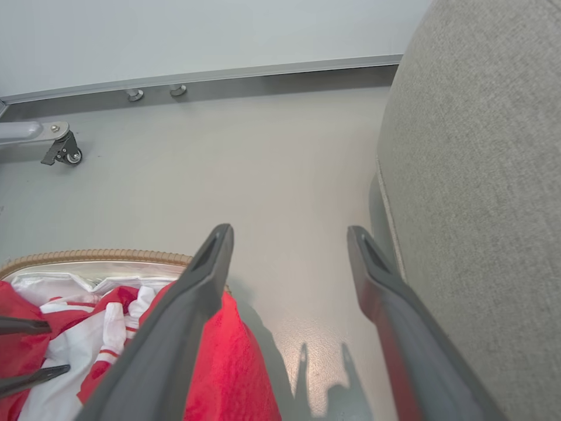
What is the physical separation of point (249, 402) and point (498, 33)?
11.00 inches

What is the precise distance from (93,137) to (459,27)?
2.245 ft

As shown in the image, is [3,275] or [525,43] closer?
[525,43]

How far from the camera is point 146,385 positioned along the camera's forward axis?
0.054m

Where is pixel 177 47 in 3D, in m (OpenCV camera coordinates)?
(-0.188, -0.297, 0.513)

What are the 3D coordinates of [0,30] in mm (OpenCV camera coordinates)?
(-501, -323, 475)

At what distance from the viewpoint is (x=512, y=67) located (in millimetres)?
144

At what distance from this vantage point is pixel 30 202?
1.772 feet

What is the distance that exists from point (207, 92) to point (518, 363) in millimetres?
681

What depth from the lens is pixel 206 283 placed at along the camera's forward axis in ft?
0.263

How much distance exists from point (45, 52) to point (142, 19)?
218 mm

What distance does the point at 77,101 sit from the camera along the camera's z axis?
692 mm

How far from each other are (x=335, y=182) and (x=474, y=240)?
331 millimetres

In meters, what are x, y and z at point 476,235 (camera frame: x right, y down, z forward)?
(0.106, 0.014, 0.154)

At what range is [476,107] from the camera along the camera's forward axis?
161mm

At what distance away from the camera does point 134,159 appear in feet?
1.852

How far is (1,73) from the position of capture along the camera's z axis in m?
0.549

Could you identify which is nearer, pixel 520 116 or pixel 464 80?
pixel 520 116

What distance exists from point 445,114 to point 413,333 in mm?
169

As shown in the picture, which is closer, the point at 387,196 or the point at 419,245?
the point at 419,245

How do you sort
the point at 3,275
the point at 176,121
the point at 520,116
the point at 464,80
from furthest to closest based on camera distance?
the point at 176,121 → the point at 3,275 → the point at 464,80 → the point at 520,116

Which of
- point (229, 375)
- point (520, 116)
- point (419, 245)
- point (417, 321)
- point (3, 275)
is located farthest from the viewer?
point (3, 275)

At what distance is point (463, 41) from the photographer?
17.8 centimetres
